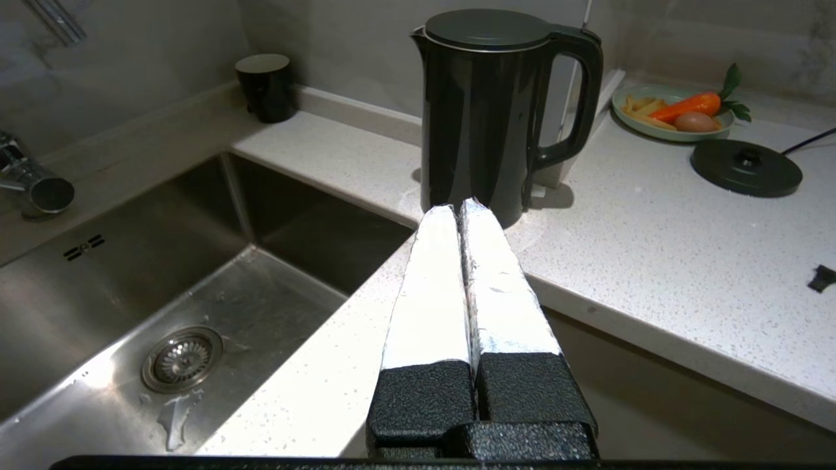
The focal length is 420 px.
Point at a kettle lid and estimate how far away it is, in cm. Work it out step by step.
Position in the image: (480, 30)
Edge pixels: (425, 30), (552, 30)
Span in the image = 552 - 425 = 127 px
True span ≈ 12.7 cm
Distance from the camera = focal length × true span / span in the image = 420 × 12.7 / 127 = 42.0 cm
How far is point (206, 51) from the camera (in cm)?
73.6
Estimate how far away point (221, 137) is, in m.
0.721
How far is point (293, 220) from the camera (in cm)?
71.1
